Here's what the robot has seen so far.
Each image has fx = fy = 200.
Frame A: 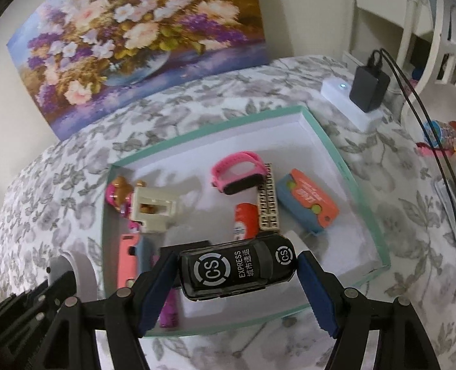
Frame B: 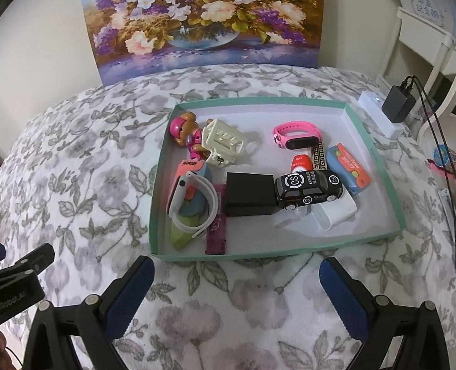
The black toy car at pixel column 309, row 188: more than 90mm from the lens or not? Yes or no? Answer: yes
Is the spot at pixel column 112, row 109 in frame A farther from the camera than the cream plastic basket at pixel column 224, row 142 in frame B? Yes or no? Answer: yes
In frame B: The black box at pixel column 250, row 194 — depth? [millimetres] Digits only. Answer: 200
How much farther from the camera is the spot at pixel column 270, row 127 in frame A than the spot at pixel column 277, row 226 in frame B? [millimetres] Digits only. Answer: 63
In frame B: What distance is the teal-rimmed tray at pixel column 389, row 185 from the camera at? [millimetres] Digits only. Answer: 202
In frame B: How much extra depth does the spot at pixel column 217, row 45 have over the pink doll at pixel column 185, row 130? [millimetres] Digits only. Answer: 137
